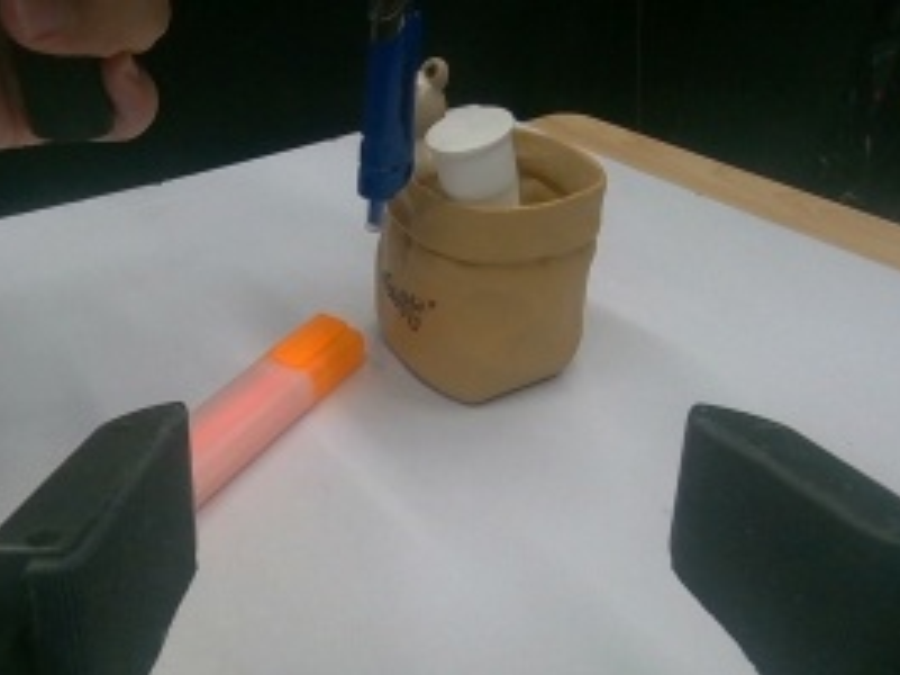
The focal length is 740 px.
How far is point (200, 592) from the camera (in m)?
0.209
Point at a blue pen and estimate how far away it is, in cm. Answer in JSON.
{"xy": [382, 143], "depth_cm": 21.3}
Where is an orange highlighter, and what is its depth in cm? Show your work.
Position in the image: (301, 369)
Opposite edges: (239, 376), (286, 429)
Size in pixels = √((286 − 239)² + (429 − 376)²) = 71 px
True size ≈ 2.6 cm
Distance = focal length × true size ÷ size in pixels = 740 × 2.6 ÷ 71 = 27.1 cm
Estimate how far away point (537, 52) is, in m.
1.313
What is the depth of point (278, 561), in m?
0.217
